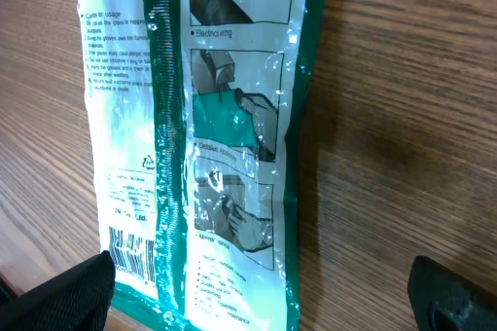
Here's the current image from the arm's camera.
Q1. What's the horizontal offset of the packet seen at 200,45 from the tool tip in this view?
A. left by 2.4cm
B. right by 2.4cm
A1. A

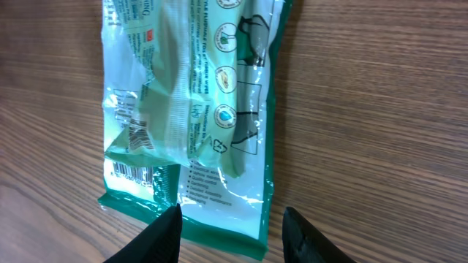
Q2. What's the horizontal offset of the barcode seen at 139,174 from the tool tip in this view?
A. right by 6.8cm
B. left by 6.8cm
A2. B

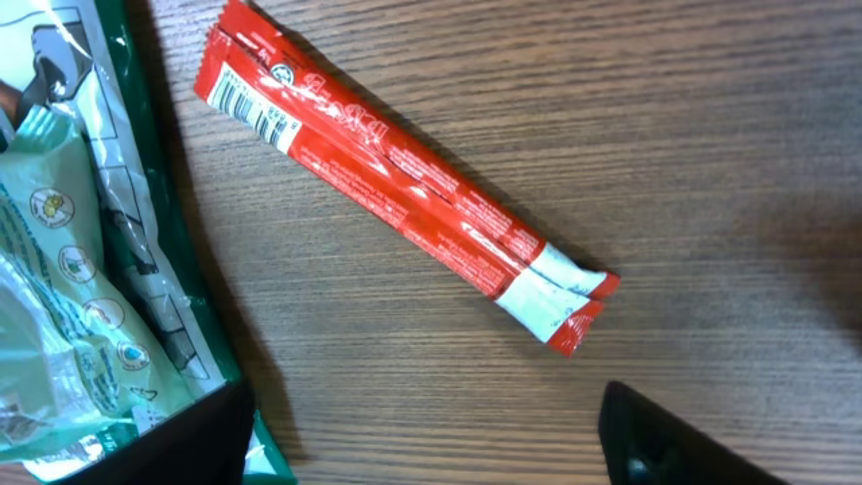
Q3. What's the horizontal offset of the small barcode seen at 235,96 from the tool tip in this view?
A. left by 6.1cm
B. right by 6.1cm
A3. A

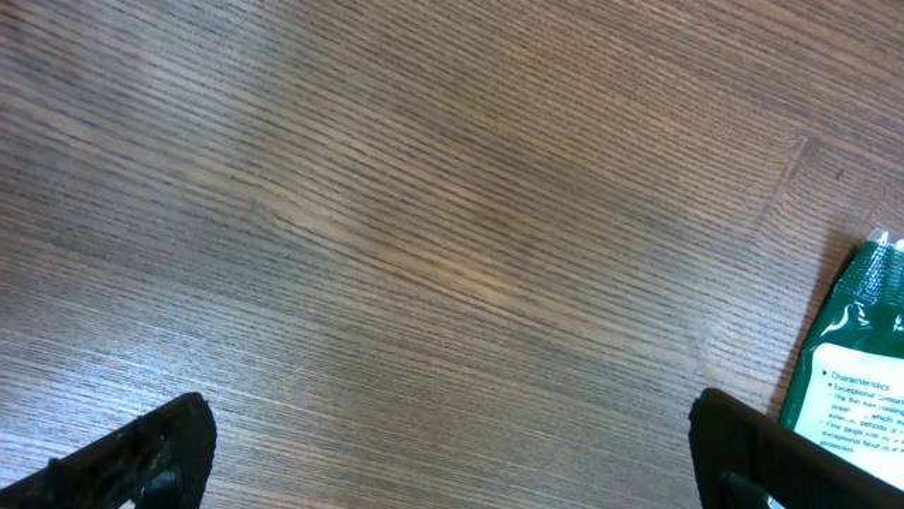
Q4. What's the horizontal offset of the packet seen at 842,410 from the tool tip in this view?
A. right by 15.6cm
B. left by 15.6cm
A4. A

